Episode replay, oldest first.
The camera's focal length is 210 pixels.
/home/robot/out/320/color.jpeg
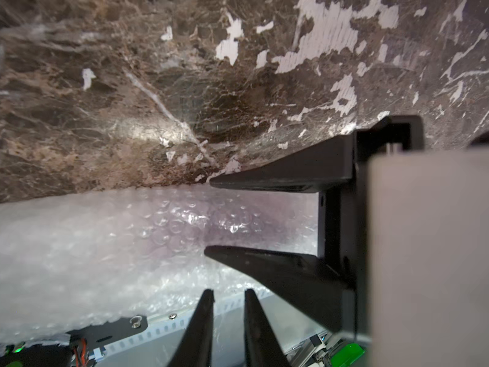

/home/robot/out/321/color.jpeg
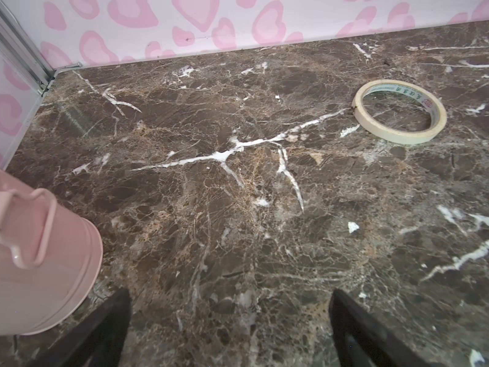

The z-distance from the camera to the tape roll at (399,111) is 26.1 centimetres.
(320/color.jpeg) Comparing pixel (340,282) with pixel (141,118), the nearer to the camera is pixel (340,282).
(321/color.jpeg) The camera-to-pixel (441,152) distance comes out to 23.1 centimetres.
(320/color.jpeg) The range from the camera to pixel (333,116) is 19.0 centimetres.
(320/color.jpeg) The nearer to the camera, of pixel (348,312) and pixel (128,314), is pixel (348,312).
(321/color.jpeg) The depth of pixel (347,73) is 29.6 centimetres.
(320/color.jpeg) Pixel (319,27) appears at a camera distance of 14.0 centimetres.
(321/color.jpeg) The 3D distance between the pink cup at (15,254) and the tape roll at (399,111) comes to 36.5 centimetres.
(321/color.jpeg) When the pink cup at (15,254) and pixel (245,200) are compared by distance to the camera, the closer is the pink cup at (15,254).
